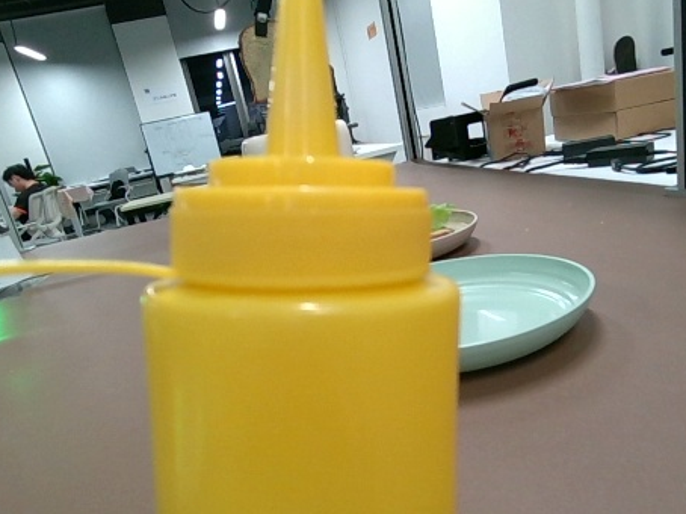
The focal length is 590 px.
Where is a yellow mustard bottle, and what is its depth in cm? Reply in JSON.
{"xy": [301, 336], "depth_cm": 7.5}
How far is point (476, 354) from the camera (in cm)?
33.0
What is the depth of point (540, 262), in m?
0.466
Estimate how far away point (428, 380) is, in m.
0.084
